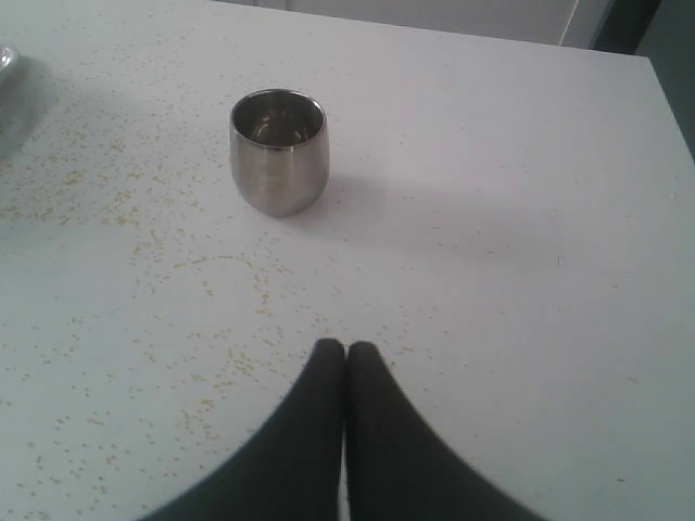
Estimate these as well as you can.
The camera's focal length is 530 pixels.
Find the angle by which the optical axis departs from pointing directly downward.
about 38°
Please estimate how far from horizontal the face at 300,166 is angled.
about 90°
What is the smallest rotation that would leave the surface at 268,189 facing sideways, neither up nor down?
about 2°
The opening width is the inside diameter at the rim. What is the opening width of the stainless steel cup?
about 6.3 centimeters
